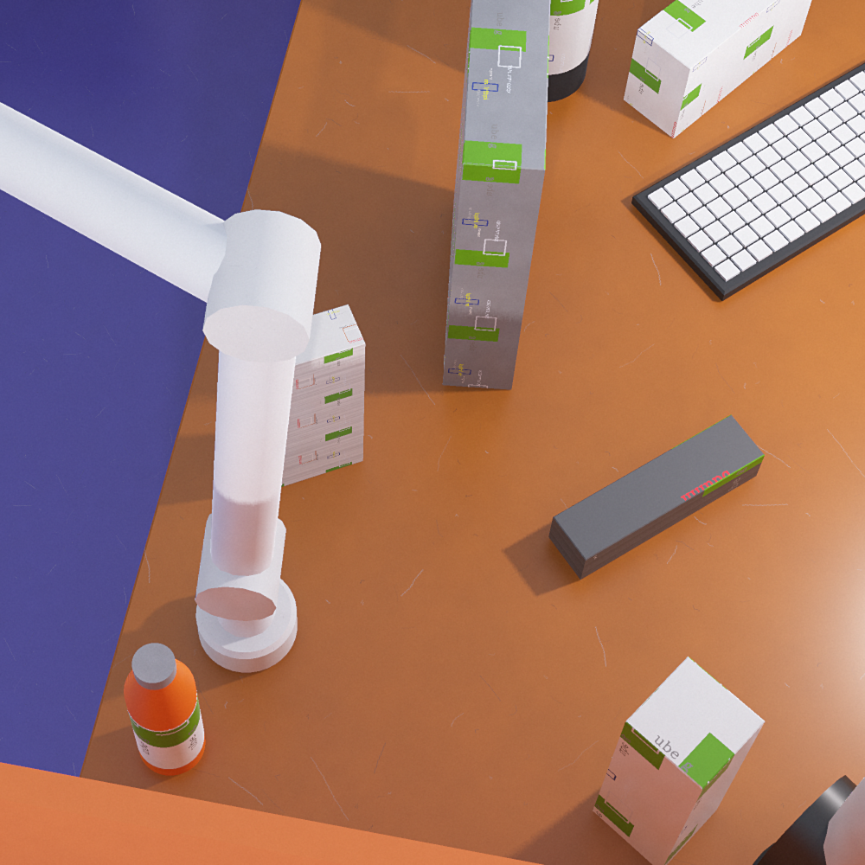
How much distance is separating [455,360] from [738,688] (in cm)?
35.7

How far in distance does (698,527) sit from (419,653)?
25.9cm

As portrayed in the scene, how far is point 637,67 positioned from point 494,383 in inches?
13.64

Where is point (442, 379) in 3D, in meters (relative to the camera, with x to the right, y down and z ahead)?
(0.009, -0.046, 1.615)

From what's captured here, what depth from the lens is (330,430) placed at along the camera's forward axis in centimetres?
150.5

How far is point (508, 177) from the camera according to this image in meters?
1.354

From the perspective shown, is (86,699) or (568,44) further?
(86,699)

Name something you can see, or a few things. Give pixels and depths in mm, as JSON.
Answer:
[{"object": "box", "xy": [496, 189], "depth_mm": 1366}]

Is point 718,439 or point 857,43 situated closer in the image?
point 718,439

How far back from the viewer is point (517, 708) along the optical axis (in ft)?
4.821

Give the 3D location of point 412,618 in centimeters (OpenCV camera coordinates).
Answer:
(-1.6, 14.9, 150.4)

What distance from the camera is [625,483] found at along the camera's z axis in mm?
1529

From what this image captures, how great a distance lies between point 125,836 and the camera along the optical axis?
1032mm

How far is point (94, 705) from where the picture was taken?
230.6 cm

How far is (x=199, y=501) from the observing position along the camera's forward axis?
1547 mm

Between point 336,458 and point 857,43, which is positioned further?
point 857,43

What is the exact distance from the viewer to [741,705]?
1274mm

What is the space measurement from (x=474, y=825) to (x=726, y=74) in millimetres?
750
